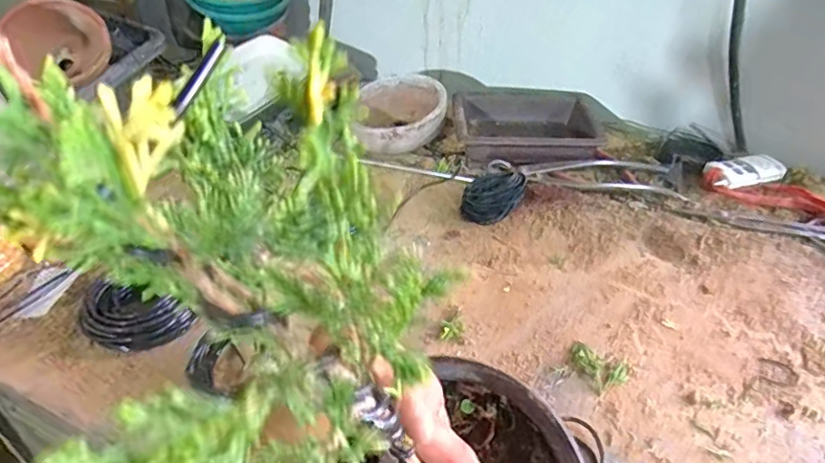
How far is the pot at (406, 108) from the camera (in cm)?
71.5
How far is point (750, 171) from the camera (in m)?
0.625
